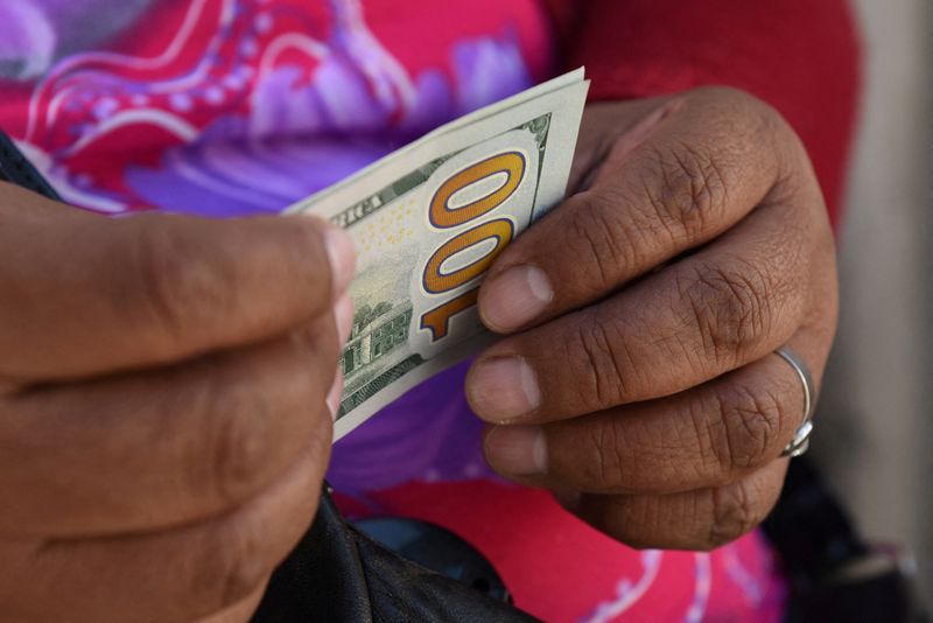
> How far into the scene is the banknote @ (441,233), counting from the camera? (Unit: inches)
~9.9 inches
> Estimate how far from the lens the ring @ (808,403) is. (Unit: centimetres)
~27.8 centimetres
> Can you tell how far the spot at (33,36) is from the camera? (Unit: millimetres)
~263 millimetres
